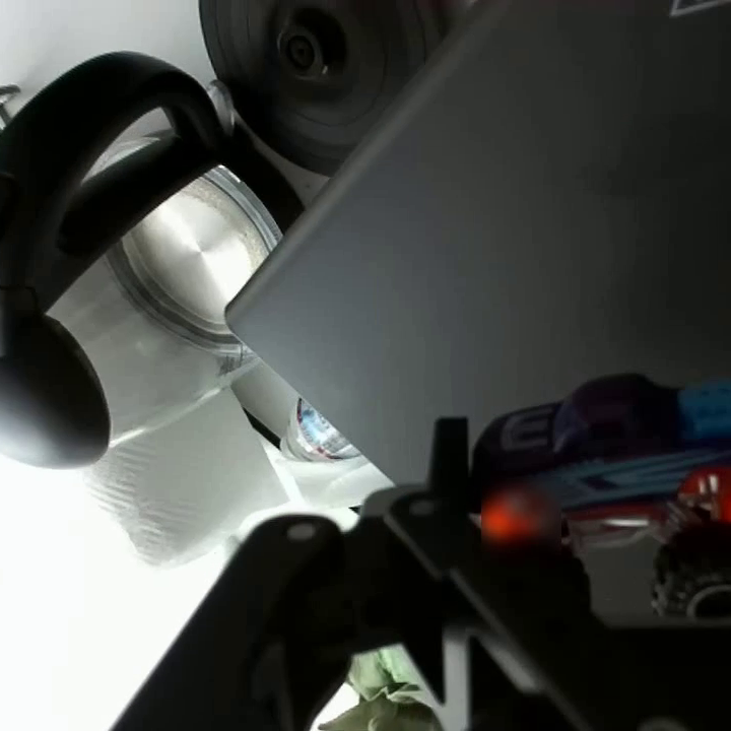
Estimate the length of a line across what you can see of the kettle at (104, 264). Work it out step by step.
Real size ≈ 21.5 cm
Edge pixels: (20, 461), (186, 75)
Size in pixels = √((186 - 20)² + (461 - 75)²) = 420 px
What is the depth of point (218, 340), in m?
0.514
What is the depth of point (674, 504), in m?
0.136
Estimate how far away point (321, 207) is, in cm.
22.1
